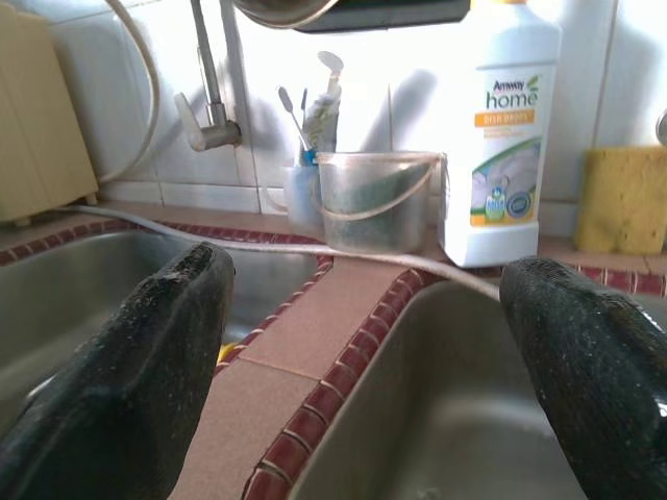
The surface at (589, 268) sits 347 mm from the camera.
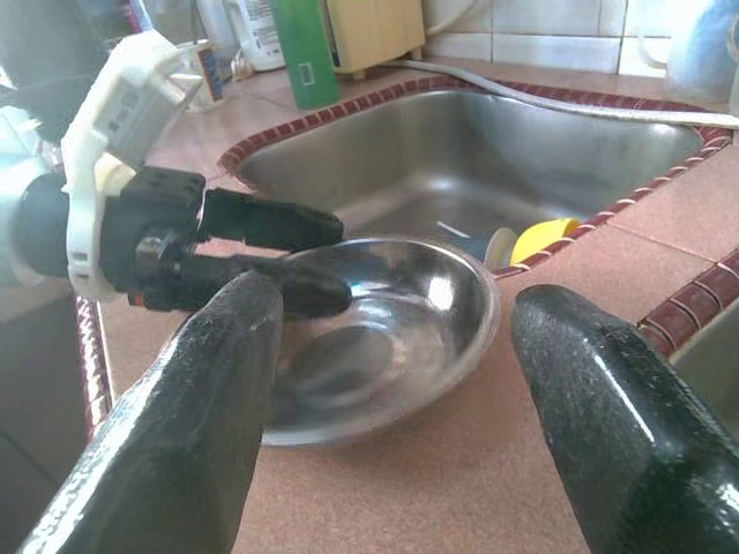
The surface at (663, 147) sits 400 mm from the camera.
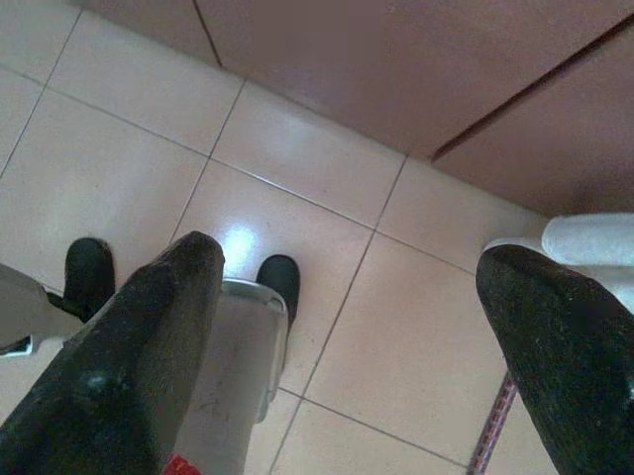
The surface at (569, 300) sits 69 mm from the camera.
